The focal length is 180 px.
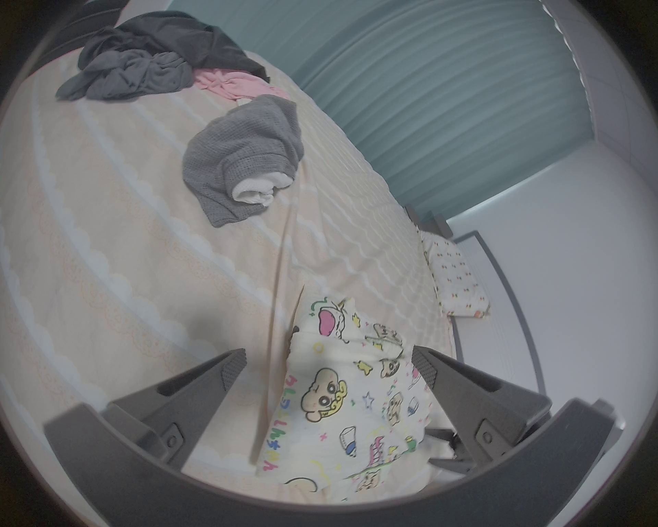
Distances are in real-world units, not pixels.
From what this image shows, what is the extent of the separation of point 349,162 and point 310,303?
2.226ft

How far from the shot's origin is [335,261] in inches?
11.61

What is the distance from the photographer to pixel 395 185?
4.681ft

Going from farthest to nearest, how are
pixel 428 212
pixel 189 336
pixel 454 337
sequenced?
pixel 428 212 > pixel 454 337 > pixel 189 336

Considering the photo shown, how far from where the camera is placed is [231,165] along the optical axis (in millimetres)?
150

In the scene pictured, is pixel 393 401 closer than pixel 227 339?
No

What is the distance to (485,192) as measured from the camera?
125.3 cm

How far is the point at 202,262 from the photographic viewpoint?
145 mm

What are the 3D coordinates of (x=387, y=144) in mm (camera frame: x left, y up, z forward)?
(-455, 916, 1168)

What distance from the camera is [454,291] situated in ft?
2.859

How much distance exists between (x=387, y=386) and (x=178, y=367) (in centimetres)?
24.0

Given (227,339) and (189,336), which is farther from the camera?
(227,339)

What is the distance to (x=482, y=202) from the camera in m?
1.341

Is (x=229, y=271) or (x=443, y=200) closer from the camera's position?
(x=229, y=271)

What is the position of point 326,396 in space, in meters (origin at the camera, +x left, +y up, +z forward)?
(0.001, -0.113, 0.130)

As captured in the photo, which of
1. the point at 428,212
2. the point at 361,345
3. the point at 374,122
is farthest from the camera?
the point at 428,212

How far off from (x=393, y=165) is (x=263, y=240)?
1469 millimetres

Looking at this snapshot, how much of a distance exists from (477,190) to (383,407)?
1905mm

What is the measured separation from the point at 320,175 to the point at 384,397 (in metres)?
0.457

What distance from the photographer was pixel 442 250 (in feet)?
3.599

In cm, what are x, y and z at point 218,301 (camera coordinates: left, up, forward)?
(9.8, -3.4, 14.4)

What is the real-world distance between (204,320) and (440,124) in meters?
1.650

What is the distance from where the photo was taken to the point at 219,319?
137 millimetres
